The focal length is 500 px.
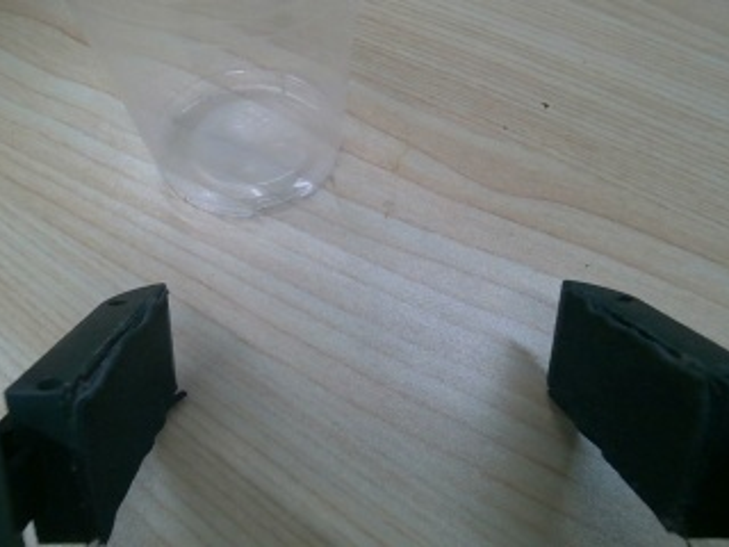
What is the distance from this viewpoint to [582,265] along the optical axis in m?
0.121

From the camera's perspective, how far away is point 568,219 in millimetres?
128

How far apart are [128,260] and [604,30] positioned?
0.533 feet

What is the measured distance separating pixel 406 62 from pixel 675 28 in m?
0.090

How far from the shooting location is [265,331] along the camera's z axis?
0.107 metres

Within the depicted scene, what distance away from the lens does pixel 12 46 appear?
146 mm

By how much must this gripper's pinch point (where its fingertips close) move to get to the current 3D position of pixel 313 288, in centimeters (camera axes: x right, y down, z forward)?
(-1.0, -0.3, 0.0)

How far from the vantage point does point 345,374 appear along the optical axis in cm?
10.4

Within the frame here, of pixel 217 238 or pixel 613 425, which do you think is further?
pixel 217 238

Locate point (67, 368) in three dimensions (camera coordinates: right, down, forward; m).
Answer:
(-0.037, 0.012, 0.057)

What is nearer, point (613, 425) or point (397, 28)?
point (613, 425)

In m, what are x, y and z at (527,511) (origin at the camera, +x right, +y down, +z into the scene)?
(0.030, 0.044, 0.094)

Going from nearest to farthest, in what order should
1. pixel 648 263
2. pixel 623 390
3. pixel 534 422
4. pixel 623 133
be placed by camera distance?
pixel 623 390, pixel 534 422, pixel 648 263, pixel 623 133

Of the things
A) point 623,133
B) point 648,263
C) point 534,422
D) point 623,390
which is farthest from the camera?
point 623,133

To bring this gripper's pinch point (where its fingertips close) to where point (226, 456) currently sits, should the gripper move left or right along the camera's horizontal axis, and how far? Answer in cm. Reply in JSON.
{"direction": "left", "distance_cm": 2.5}

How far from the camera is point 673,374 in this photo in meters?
0.066

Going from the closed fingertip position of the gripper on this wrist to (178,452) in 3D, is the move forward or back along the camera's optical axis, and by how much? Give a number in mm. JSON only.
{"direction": "back", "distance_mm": 20}

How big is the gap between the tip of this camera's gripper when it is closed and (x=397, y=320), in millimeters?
10

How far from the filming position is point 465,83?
15.0cm

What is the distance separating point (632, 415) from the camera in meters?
0.073

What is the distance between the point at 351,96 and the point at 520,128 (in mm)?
48

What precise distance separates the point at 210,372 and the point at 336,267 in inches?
1.45

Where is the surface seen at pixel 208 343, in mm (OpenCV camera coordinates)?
(-34, 15, 104)

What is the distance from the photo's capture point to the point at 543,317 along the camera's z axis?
0.114 metres

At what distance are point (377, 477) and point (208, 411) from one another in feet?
0.117

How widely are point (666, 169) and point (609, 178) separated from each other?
0.054ft

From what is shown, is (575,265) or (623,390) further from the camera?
(575,265)
